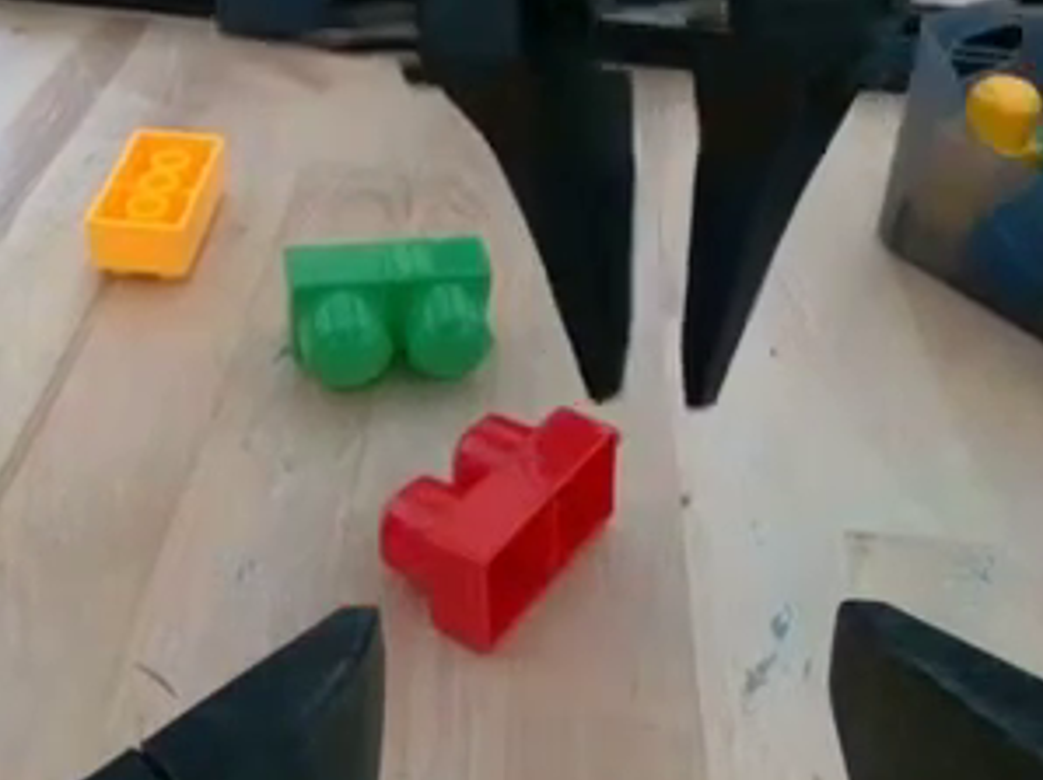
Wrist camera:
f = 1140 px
How long do you think the green block at (386, 295) is (mm)? Just the number.
59
What's the minimum gripper opening that fits around the orange block at (152, 215) (mm)? Just the number.
39
In this picture, how far from the camera is the orange block at (152, 215) (mm)? Just the number.
375
To pick up the green block at (386, 295), how wide is it across (mm)? Just the number.
36
